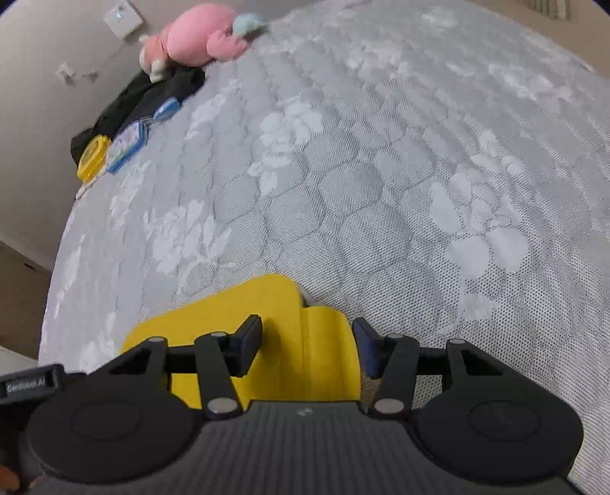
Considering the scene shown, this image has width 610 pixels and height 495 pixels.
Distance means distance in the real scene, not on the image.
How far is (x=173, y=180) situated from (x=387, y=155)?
1.229 feet

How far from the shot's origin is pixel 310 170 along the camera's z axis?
0.344 meters

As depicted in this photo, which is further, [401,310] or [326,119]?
[326,119]

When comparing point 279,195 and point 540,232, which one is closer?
point 540,232

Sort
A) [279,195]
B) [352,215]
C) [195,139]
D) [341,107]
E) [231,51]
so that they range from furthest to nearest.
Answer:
1. [231,51]
2. [195,139]
3. [341,107]
4. [279,195]
5. [352,215]

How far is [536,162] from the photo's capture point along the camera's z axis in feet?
0.740

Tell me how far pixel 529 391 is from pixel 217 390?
81mm

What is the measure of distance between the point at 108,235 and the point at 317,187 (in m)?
0.458

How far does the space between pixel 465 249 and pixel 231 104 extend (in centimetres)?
53.2

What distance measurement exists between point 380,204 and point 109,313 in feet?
1.433

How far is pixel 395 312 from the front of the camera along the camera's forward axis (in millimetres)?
231

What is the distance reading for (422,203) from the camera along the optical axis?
26.5cm

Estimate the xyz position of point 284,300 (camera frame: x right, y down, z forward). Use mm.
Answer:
(-12, 26, 168)

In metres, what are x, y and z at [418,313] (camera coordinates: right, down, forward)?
(0.096, 0.047, 0.223)

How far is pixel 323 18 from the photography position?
2.115 feet

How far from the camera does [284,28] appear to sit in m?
0.703

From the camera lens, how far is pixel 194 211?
39.9 cm

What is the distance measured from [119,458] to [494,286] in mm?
264

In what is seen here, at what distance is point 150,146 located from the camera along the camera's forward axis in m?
0.606

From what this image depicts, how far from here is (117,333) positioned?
0.354 meters

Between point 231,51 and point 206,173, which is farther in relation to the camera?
point 231,51

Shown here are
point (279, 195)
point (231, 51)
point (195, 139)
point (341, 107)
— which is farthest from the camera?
point (231, 51)

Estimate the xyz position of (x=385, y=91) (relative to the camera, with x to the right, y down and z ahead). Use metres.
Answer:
(0.123, -0.253, 0.366)
